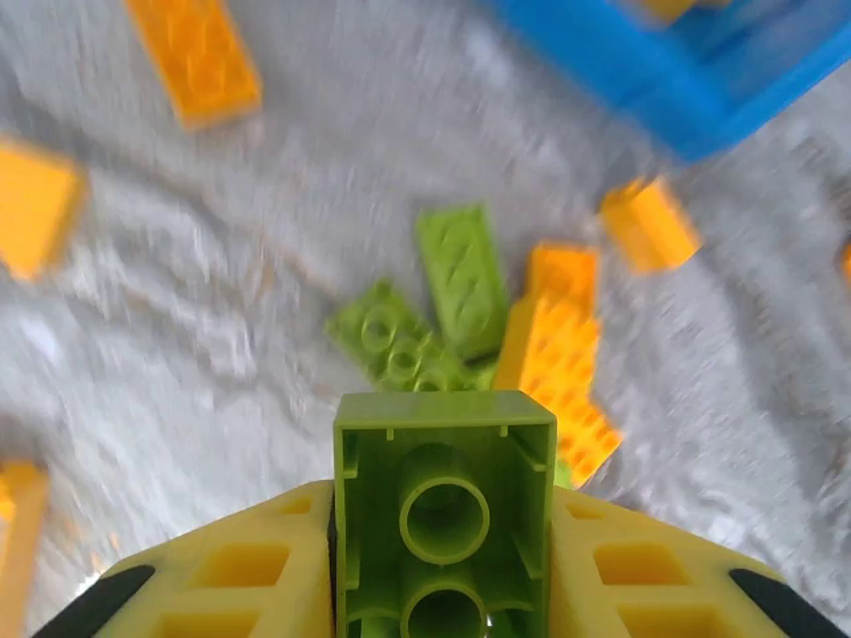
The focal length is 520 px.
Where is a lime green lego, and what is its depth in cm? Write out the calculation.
Position in the image: (444, 472)
Edge pixels: (335, 514), (549, 514)
Apparent span = 549 - 335 = 214 px
Physical span: about 3.0 cm
Depth = focal length * physical span / apparent span = 520 * 3.0 / 214 = 7.3 cm
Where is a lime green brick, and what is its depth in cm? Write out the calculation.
Position in the image: (394, 346)
Edge pixels: (370, 380), (430, 327)
Apparent span = sqrt((430 - 370)^2 + (380 - 327)^2) = 80 px
Physical span: about 3.2 cm
Depth = focal length * physical span / apparent span = 520 * 3.2 / 80 = 20.8 cm
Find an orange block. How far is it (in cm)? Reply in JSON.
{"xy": [21, 481], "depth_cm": 17.9}
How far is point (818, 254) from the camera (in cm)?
29.7
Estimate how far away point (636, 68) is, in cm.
21.0
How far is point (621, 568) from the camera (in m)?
0.069
